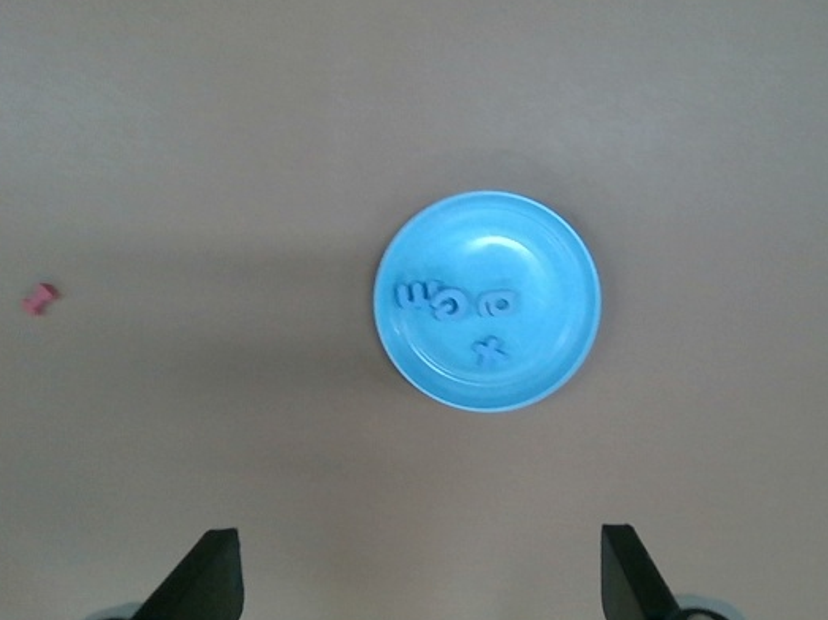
Image vertical correction to aim the gripper at the blue plate near column 537, row 255 ... Up.
tool tip to the blue plate near column 537, row 255 along axis ... 0.396 m.
the blue plate near column 537, row 255 horizontal side vs hand ... Right.
